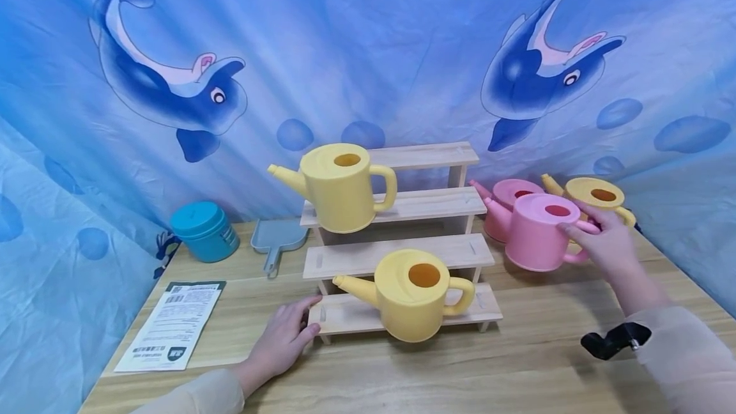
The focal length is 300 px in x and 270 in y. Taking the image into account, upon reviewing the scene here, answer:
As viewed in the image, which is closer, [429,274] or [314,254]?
[429,274]

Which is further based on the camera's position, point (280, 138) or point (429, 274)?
point (280, 138)

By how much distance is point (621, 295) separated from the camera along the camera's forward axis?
0.383 meters

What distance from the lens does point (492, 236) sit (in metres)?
0.621

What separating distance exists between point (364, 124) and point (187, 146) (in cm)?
34.0

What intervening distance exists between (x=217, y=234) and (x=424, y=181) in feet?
1.513

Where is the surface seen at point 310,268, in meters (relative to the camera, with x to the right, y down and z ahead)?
(-0.090, 0.109, 0.477)

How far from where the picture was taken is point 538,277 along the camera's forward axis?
544 millimetres

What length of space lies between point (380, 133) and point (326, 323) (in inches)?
15.06

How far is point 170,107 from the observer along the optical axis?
51.1cm

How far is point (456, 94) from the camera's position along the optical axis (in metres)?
0.501

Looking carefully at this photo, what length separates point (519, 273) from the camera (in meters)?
0.549

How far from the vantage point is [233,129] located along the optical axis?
54.8cm

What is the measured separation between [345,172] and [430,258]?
0.168m

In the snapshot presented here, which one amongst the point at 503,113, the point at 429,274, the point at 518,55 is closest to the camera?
the point at 429,274

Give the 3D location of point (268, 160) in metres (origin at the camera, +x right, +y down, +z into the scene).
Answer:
(-0.202, -0.105, 0.609)

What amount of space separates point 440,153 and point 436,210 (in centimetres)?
10.9

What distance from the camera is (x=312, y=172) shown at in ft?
1.280

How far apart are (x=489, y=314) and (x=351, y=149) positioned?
0.343 m

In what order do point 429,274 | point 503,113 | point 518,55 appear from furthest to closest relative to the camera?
1. point 503,113
2. point 518,55
3. point 429,274

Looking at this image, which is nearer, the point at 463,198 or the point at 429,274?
the point at 429,274

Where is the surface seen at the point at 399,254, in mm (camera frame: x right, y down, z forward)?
(42, 71, 395)

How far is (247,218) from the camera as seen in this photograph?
746mm
